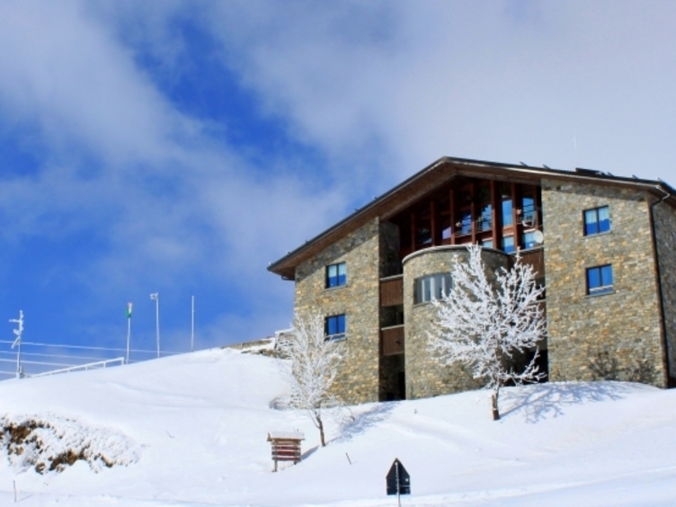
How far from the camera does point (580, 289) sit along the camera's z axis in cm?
3733

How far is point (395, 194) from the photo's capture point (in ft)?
141

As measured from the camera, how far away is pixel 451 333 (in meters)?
37.1

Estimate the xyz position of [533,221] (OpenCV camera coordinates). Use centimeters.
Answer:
(813, -133, 4030)

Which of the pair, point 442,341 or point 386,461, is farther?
point 442,341

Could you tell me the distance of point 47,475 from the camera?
122ft

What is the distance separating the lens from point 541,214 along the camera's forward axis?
40.3m

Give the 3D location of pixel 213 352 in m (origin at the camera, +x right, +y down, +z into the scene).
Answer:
(-6.97, 5.58, 52.47)

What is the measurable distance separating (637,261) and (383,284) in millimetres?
11208

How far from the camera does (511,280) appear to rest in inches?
1448

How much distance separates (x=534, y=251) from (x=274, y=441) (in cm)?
1377

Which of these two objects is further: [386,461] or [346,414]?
[346,414]

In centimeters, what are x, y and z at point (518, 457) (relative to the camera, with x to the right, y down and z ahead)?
(537, 610, 2885)

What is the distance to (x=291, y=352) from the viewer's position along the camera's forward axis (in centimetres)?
4009

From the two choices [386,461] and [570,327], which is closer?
[386,461]

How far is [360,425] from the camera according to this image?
35.6 m

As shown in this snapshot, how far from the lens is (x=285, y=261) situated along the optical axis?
151 ft

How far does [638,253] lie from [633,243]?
46 centimetres

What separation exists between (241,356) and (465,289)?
16721 mm

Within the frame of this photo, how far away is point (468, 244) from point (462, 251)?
605mm

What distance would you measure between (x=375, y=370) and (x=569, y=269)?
30.6 ft
